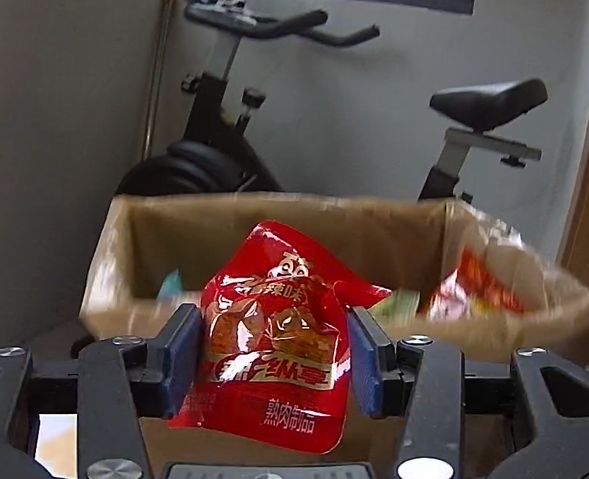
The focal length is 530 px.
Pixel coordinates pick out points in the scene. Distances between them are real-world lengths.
- point <299, 259> to point <18, 189> dist: 1201 millimetres.
- point <346, 91> depth from viewpoint: 1325 millimetres.
- point <542, 305> z distance from camera: 328 millimetres.
